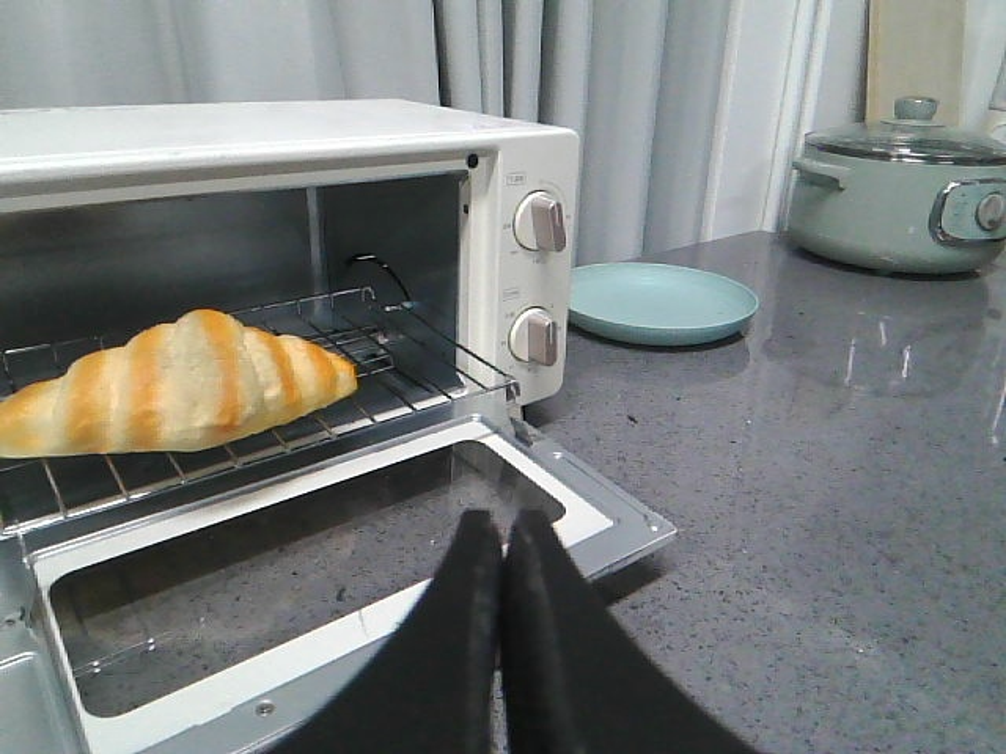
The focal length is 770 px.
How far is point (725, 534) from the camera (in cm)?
41.9
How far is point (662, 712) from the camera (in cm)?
6.6
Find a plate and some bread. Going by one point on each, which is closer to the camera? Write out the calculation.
Plate: at (631, 302), depth ≈ 73.8 cm
Bread: at (205, 380), depth ≈ 33.1 cm
Compare the depths: 33.1 < 73.8
Closer to the camera: bread
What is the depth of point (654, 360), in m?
0.62
